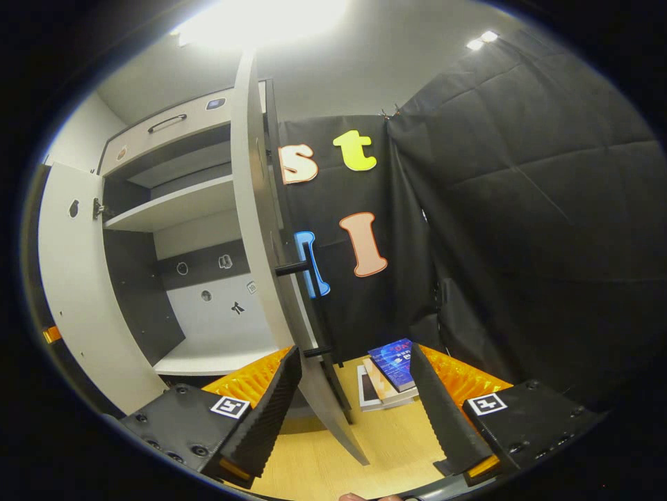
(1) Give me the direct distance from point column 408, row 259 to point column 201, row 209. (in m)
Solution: 0.864 m
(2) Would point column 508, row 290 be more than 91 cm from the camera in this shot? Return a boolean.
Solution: false
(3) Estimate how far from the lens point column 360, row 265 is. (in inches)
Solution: 38.0 in
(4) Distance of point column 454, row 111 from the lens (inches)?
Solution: 22.5 in
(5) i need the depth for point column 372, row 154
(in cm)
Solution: 100.9 cm
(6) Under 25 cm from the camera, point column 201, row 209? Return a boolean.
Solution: false
